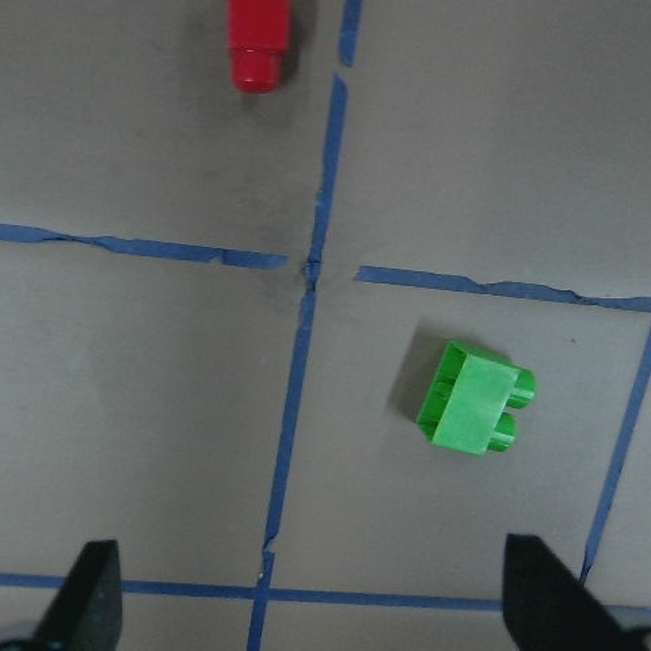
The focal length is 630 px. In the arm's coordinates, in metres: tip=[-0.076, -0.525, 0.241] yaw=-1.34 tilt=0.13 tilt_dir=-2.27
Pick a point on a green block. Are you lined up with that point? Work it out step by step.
Green block: pixel (475, 396)
Where the gripper would land: (252, 341)
Error right in the picture ~ 0.137 m
Error up in the picture ~ -0.033 m
Picture right, in the arm's axes = (cos(yaw), sin(yaw)) = (cos(-1.34), sin(-1.34)) = (0.229, -0.973)
Picture up, in the arm's axes = (-sin(yaw), cos(yaw)) = (0.973, 0.229)
Move = error right * picture right + error up * picture up = 0.137 * (0.229, -0.973) + (-0.033) * (0.973, 0.229) = (-0.001, -0.141) m
New position = tip + move = (-0.076, -0.525) + (-0.001, -0.141) = (-0.077, -0.666) m
Distance to move = sqrt((-0.001)**2 + (-0.141)**2) = 0.141 m
Lined up (within 0.02 m)? 0.141 >= 0.02, so no
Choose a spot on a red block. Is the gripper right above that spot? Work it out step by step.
Red block: pixel (259, 34)
Where the gripper would land: (252, 341)
Error right in the picture ~ 0.005 m
Error up in the picture ~ 0.175 m
Picture right, in the arm's axes = (cos(yaw), sin(yaw)) = (cos(-1.34), sin(-1.34)) = (0.229, -0.973)
Picture up, in the arm's axes = (-sin(yaw), cos(yaw)) = (0.973, 0.229)
Move = error right * picture right + error up * picture up = 0.005 * (0.229, -0.973) + 0.175 * (0.973, 0.229) = (0.171, 0.035) m
New position = tip + move = (-0.076, -0.525) + (0.171, 0.035) = (0.095, -0.490) m
Distance to move = sqrt(0.171**2 + 0.035**2) = 0.175 m
Lined up (within 0.02 m)? 0.175 >= 0.02, so no
